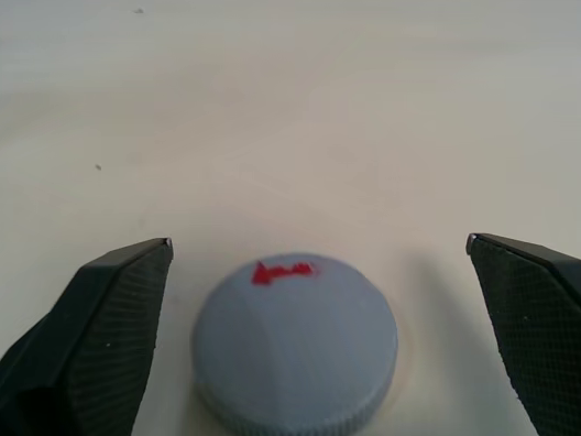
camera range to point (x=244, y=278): 11 cm.
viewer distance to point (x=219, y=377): 9 cm.
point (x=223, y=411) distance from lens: 9 cm.
